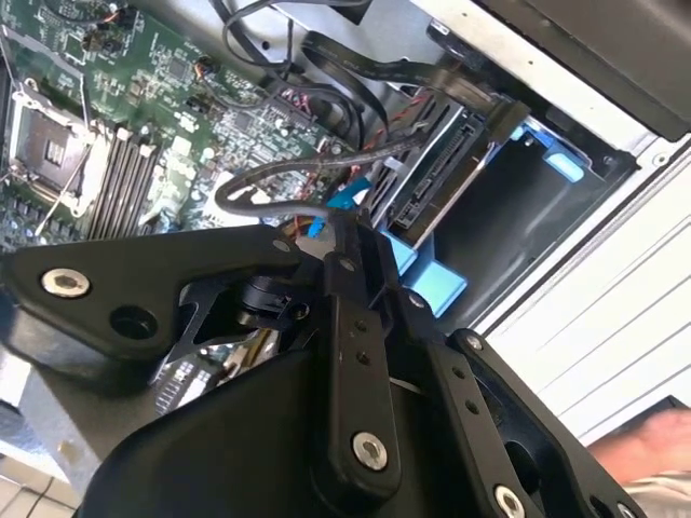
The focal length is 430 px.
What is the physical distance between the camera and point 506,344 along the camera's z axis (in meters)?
0.405

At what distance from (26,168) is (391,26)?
349 mm

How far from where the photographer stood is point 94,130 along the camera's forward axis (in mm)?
347

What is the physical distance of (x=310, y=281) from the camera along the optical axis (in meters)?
0.114

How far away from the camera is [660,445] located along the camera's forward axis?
58.9cm

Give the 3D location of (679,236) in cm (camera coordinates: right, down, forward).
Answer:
(26.1, -1.6, 32.8)

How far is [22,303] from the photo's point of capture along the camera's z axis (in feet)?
0.213

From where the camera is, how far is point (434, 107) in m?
0.206

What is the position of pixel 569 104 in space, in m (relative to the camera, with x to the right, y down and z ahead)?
(0.080, -0.054, 0.151)

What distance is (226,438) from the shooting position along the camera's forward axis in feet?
0.213

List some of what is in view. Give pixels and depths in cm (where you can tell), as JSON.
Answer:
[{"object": "looping black cable", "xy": [259, 207]}, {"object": "disk", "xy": [437, 174], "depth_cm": 19.0}]

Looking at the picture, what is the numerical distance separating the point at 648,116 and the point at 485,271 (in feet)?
0.349

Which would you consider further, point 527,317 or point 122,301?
point 527,317

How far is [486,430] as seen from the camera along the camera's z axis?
0.078 meters

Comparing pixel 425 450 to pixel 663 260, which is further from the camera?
pixel 663 260

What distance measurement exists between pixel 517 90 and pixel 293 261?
4.63 inches

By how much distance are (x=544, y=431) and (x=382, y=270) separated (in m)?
0.062

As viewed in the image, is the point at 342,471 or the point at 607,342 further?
the point at 607,342
